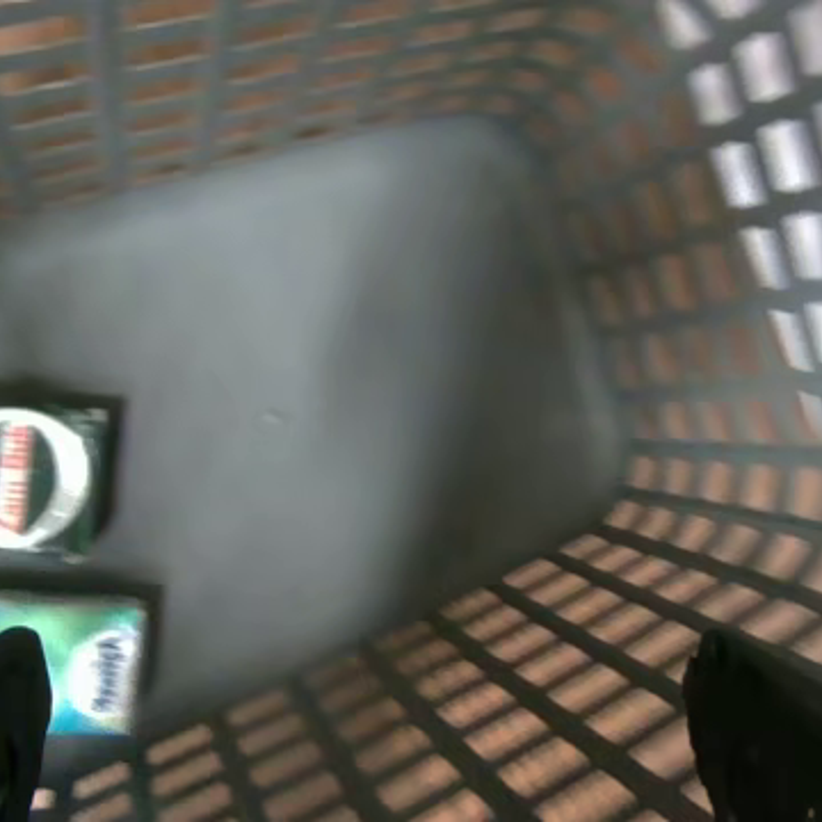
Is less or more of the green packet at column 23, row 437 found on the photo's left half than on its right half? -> more
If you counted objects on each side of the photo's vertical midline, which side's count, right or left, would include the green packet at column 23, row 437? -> left
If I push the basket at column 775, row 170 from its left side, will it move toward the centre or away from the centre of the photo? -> away from the centre
